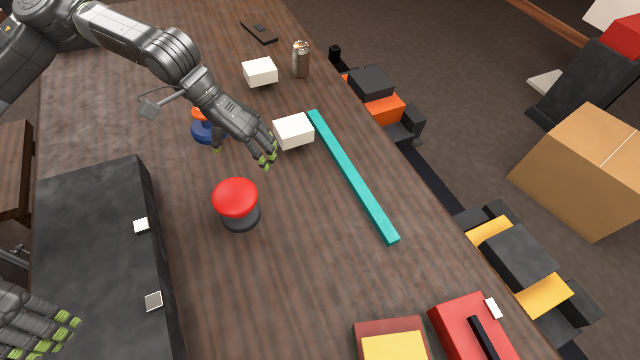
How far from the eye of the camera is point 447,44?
278.0 cm

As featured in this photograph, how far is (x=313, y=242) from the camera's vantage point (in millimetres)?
763

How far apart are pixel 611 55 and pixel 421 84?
3.582ft

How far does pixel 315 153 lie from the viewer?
927mm

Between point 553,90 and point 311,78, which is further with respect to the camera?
point 553,90

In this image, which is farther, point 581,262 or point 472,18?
point 472,18

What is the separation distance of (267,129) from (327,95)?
516 mm

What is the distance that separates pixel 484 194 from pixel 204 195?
1657mm

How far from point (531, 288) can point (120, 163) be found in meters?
1.13

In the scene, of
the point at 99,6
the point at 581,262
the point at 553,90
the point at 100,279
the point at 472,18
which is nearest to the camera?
the point at 99,6

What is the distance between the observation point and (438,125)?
2.17m

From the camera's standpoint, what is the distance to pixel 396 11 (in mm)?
3077

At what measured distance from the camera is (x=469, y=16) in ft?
10.16

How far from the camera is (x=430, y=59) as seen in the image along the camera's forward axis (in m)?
2.63

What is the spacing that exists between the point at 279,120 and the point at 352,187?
0.29 metres

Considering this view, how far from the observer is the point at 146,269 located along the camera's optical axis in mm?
616

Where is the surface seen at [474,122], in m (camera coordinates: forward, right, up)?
(2.210, 1.108, 0.412)

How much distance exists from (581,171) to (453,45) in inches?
66.49

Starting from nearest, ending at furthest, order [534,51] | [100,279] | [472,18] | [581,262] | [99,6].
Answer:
[99,6], [100,279], [581,262], [534,51], [472,18]

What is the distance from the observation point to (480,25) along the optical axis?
3.01 m

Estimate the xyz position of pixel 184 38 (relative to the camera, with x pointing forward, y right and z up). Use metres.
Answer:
(0.493, -0.217, 0.226)

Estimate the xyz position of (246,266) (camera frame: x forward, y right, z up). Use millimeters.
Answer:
(720, -172, -202)

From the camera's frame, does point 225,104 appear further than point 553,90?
No
